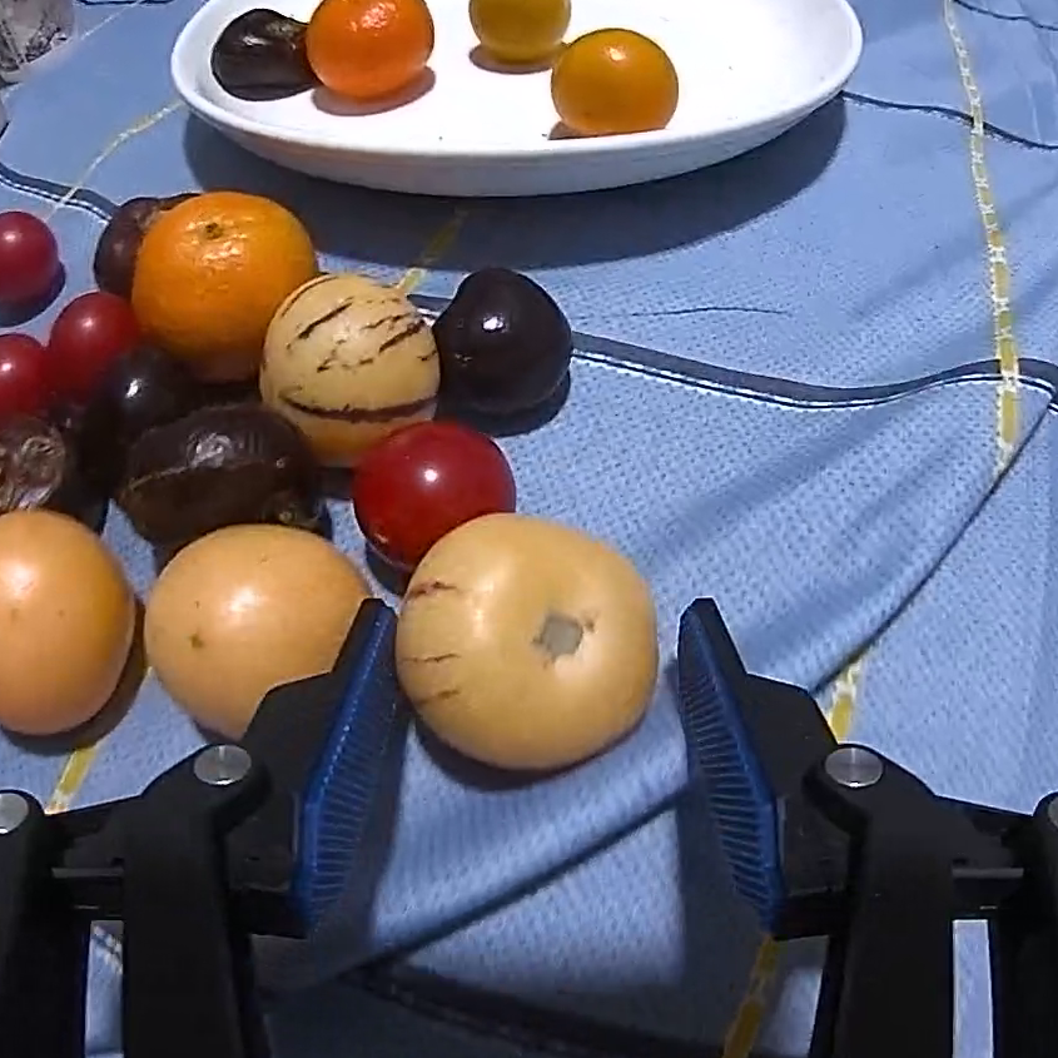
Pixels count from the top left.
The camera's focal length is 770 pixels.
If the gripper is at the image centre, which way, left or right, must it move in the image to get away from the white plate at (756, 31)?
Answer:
Left
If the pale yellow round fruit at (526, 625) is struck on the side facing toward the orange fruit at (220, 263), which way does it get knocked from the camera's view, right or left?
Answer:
Right
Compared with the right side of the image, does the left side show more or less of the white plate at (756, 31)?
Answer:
Less
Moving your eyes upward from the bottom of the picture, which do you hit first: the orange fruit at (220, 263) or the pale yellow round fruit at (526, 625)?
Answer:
The pale yellow round fruit
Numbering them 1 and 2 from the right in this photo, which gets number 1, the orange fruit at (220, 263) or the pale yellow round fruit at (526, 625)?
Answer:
The pale yellow round fruit
